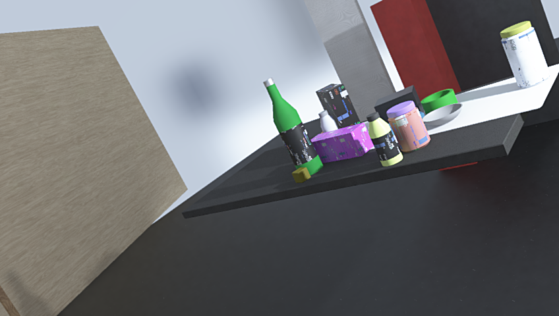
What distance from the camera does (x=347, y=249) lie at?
2623 mm

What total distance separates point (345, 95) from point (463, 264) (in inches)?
40.40

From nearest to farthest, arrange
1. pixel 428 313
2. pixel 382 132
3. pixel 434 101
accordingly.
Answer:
1. pixel 382 132
2. pixel 434 101
3. pixel 428 313

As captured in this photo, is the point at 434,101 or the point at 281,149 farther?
the point at 281,149

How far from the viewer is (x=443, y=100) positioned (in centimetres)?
129.8

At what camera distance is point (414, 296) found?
194.1cm

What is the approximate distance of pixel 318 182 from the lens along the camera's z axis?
1.26 m

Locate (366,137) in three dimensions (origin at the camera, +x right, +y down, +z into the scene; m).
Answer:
(0.247, -0.059, 1.327)

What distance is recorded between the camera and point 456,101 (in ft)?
4.32

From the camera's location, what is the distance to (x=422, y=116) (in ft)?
4.31

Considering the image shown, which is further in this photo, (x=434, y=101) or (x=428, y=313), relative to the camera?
(x=428, y=313)

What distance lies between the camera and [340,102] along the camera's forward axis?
4.738 ft

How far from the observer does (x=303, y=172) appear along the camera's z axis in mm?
1334

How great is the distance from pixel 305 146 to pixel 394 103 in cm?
29.6

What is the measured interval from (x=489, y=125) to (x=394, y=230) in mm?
1583

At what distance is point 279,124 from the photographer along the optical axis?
134.5 cm

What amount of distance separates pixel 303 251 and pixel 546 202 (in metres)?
1.35

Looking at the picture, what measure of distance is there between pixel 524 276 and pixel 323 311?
861 mm

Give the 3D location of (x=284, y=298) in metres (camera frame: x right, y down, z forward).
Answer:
(0.026, 0.730, 2.431)

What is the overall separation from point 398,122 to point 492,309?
0.95 meters

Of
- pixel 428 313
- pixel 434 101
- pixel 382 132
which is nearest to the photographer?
pixel 382 132

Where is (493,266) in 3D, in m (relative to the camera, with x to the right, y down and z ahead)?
(0.860, 0.438, 1.883)
